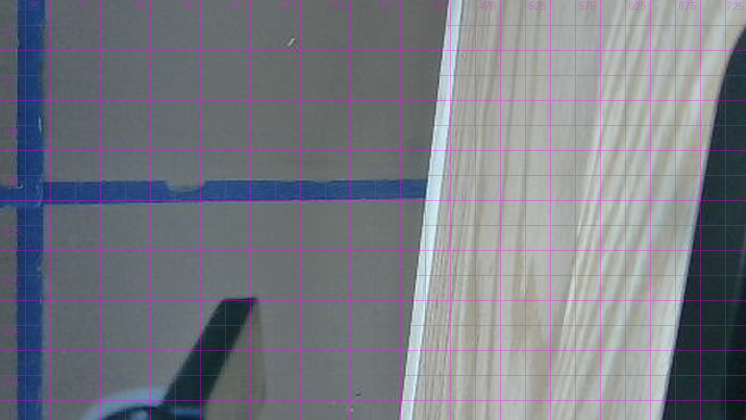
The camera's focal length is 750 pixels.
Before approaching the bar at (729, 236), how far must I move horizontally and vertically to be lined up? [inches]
Go 1.6 in to the right and 1.1 in up.

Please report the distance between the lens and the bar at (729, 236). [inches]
Depth: 5.0 in.

